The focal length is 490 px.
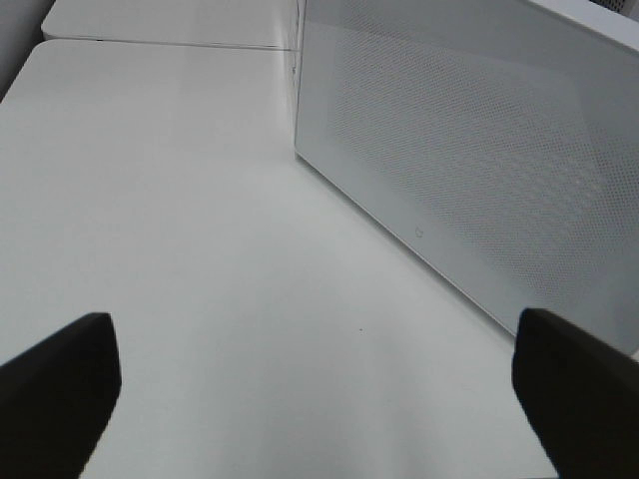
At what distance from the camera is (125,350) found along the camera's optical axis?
390 millimetres

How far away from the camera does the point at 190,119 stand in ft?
1.91

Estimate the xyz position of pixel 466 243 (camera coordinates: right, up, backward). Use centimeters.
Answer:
(12.1, -2.1, -40.0)

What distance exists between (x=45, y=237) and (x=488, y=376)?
407 millimetres

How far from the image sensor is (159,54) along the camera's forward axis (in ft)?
2.18

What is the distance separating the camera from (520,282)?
37.3 centimetres

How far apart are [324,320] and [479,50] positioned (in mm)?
241

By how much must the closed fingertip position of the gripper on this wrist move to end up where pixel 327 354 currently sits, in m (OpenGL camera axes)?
(0.008, -0.079, -0.279)

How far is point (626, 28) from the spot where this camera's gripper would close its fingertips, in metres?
0.25

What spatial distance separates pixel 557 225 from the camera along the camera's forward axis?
0.33 meters

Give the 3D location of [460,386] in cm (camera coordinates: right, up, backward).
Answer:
(11.2, -13.3, -38.9)

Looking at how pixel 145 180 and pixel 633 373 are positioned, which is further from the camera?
pixel 145 180

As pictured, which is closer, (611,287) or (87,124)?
(611,287)

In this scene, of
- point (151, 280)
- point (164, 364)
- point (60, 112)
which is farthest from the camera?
point (60, 112)

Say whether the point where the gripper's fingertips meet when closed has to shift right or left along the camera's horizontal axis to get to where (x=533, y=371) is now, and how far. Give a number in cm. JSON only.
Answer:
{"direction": "right", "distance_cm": 4.9}

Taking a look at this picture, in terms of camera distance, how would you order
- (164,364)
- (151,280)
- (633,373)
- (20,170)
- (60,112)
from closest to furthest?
(633,373) < (164,364) < (151,280) < (20,170) < (60,112)

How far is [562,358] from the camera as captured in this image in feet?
0.33

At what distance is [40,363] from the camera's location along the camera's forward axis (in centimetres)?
9.1

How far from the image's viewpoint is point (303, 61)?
462mm

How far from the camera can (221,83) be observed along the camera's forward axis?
0.63 metres

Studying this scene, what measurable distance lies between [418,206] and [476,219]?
58mm

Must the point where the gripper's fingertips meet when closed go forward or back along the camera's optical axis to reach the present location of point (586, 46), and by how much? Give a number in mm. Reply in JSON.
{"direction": "forward", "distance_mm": 142}

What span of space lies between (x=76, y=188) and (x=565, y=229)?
442 millimetres

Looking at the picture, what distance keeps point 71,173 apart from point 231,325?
249 millimetres

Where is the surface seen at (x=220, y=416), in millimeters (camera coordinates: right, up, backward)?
(-71, -145, -362)

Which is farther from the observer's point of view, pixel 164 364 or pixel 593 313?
pixel 164 364

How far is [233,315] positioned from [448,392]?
184 millimetres
